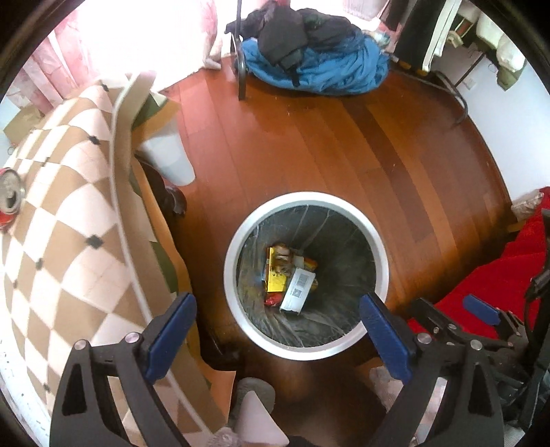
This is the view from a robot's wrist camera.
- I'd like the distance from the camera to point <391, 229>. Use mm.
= 599
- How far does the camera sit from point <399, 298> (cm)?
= 55
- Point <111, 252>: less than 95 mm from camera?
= No
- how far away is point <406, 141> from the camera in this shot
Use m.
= 0.70
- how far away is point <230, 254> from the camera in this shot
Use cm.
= 27
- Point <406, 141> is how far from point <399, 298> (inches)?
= 25
